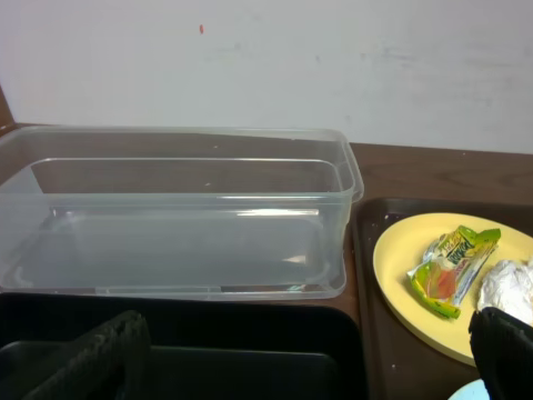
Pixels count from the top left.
Need the left-right offset of the yellow-green snack wrapper wrt the fingertips.
A: right 14.6 cm
B: left 14.6 cm
=> A: right 14.6 cm
